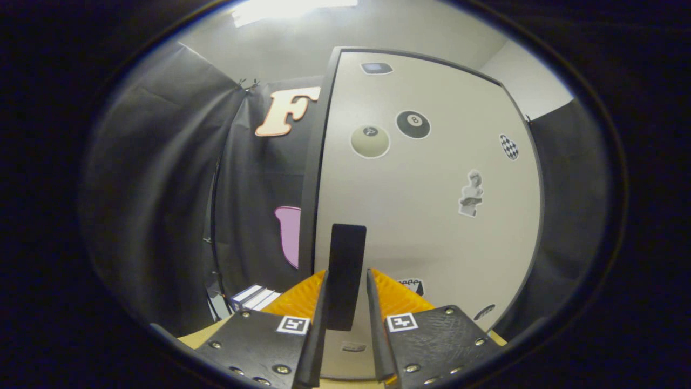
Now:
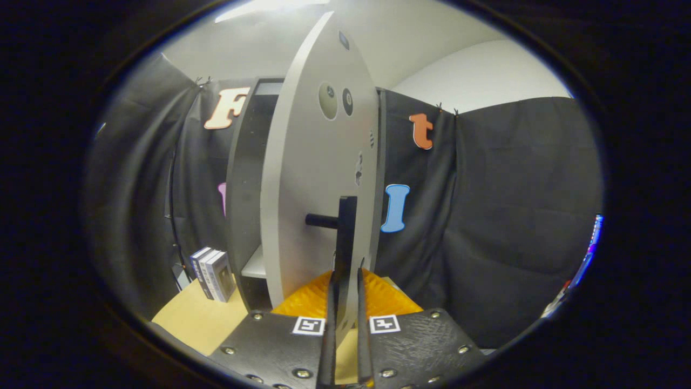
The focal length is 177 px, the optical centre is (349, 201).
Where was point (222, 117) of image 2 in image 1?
[278, 122]
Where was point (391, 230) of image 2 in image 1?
hidden
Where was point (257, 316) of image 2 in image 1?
on the gripper
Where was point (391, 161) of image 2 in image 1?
hidden
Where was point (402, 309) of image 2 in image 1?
on the gripper
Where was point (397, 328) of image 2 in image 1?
on the gripper
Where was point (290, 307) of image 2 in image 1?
on the gripper
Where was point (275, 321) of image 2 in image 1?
on the gripper
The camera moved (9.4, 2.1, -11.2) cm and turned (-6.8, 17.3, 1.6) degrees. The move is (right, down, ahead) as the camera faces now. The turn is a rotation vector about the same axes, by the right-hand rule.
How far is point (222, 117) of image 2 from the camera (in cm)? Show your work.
In image 1: (278, 122)
Lens distortion: too large to triangulate
Estimated depth ≈ 61.8 cm
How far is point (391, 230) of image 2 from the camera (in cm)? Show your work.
In image 1: hidden, so can't triangulate
Estimated depth ≈ 106.7 cm
